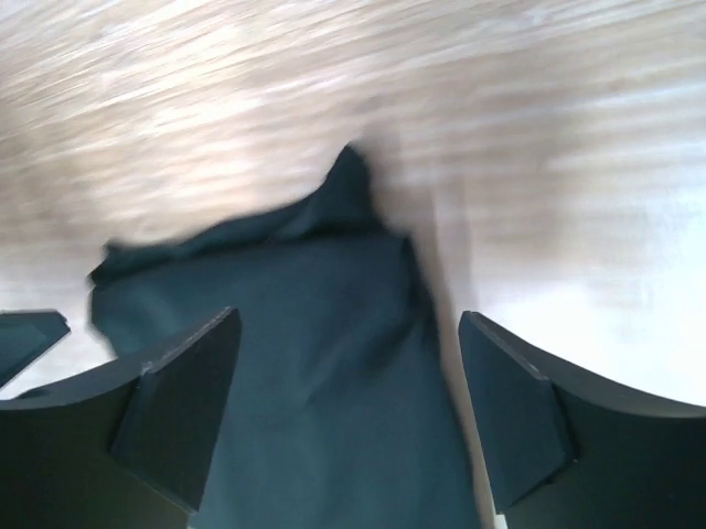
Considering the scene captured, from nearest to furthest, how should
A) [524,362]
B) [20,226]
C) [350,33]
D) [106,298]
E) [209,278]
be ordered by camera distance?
[524,362] → [350,33] → [209,278] → [106,298] → [20,226]

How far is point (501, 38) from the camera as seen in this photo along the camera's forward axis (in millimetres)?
154

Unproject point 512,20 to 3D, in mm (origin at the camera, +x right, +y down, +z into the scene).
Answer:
(56, -86, 151)

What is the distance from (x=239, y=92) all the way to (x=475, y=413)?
179 mm

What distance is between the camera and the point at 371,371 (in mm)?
205

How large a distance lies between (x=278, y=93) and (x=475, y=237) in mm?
113

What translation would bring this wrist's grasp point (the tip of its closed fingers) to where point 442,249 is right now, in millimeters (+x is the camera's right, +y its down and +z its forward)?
(41, -24, 40)

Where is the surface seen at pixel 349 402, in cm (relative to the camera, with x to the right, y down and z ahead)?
(-0.3, 6.9, 21.5)

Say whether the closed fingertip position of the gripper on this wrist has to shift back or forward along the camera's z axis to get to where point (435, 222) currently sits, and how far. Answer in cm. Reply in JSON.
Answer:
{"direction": "forward", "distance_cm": 3.8}

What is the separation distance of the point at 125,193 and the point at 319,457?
0.202 metres

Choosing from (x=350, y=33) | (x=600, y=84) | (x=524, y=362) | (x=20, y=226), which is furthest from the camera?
(x=20, y=226)

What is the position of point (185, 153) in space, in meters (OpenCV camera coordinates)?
(-0.094, -0.062, 0.240)

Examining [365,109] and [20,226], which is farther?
[20,226]

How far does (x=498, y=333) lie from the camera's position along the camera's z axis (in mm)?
117

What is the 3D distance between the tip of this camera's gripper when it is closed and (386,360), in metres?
0.061

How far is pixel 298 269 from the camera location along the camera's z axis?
202 mm

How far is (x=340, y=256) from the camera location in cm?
19.3

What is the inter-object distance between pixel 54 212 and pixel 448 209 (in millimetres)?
297

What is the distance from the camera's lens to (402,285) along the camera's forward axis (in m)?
0.187

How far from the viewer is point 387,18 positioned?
0.555 feet

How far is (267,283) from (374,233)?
0.199ft

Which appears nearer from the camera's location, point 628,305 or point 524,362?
point 524,362

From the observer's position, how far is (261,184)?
0.731ft

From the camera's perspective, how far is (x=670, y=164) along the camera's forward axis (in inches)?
5.63

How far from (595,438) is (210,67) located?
0.223m

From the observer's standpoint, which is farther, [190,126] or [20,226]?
[20,226]

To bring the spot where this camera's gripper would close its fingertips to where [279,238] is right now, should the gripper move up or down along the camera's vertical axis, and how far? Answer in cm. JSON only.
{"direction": "up", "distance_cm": 3.0}
